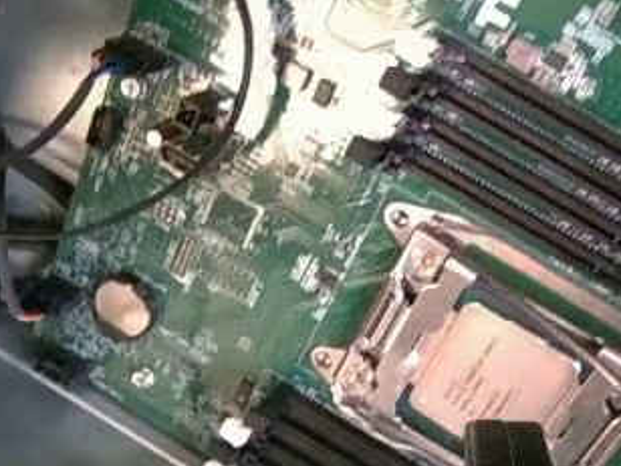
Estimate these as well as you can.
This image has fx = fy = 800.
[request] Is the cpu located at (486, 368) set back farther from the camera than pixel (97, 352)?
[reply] no
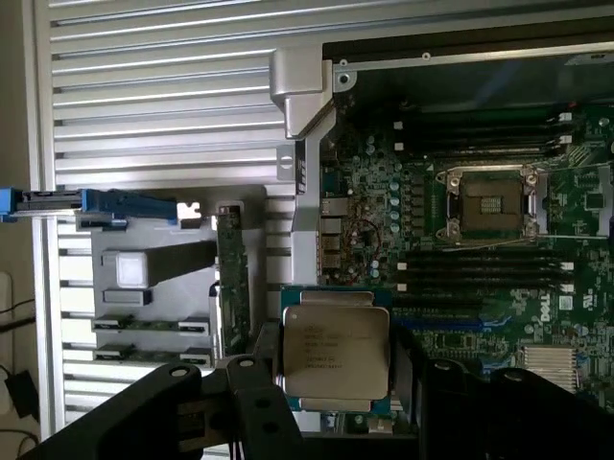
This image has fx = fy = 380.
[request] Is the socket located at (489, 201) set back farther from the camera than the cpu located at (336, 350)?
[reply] yes
